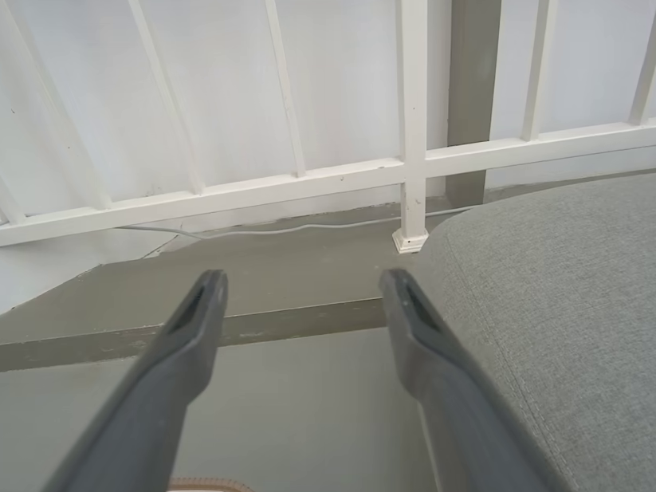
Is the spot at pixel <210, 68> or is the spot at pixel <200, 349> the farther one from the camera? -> The spot at pixel <210, 68>
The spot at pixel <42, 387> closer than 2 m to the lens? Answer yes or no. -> Yes
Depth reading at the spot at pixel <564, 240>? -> 0.333 m
